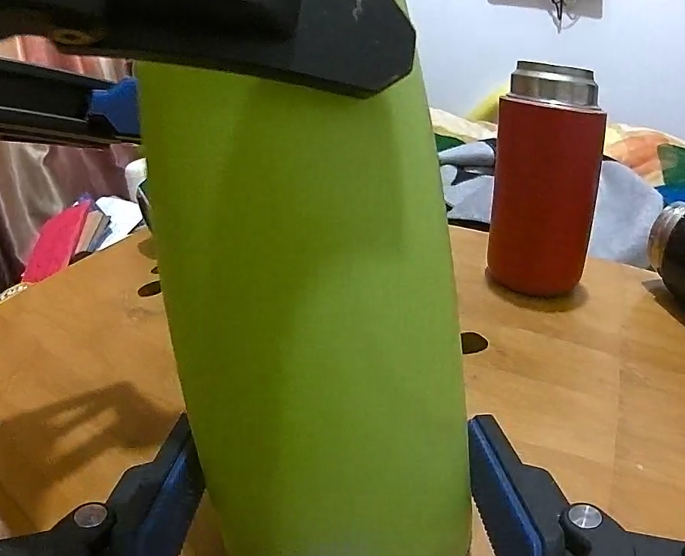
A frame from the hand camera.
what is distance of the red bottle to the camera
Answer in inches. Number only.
8.8

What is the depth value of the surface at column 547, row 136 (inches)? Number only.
8.3

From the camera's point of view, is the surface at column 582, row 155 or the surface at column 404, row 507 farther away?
surface at column 582, row 155

